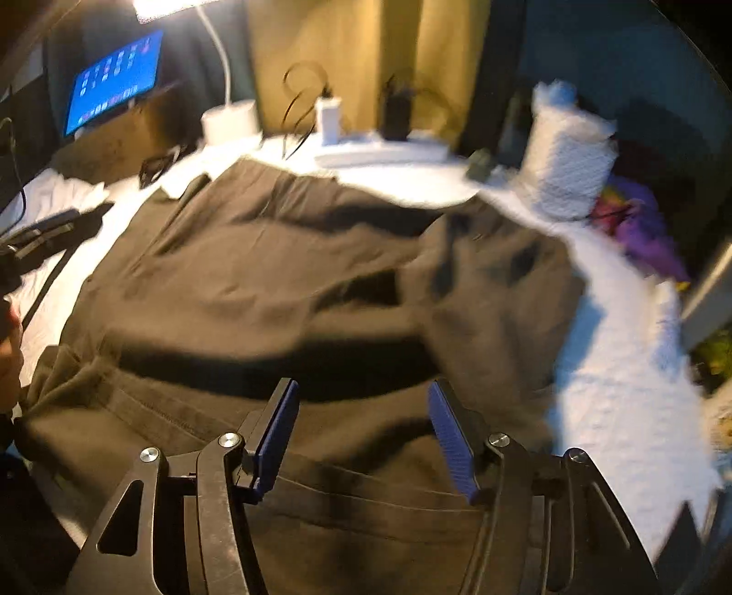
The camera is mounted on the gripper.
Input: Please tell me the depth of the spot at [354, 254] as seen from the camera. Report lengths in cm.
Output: about 22.9cm
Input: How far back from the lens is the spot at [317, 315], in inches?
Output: about 6.5in
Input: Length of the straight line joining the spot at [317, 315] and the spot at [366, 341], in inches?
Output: about 1.4in
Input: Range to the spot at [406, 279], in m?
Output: about 0.188m
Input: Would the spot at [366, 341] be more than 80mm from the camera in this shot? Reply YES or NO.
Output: YES
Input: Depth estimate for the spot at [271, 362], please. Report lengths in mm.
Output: about 150mm
